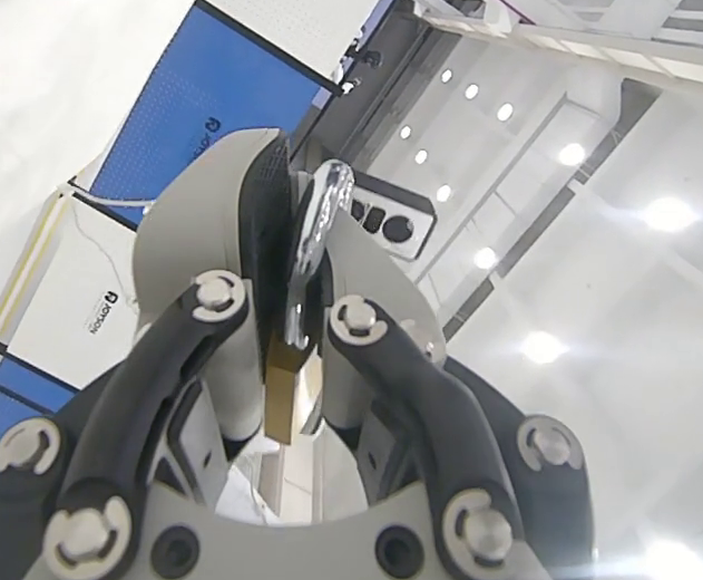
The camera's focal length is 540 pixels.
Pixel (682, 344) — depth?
4.67m

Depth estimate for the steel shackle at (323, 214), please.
0.11m

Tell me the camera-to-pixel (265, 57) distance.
2.75m

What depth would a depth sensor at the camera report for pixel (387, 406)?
0.09m

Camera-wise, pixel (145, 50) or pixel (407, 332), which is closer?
pixel (407, 332)

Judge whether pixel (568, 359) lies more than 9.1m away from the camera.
no

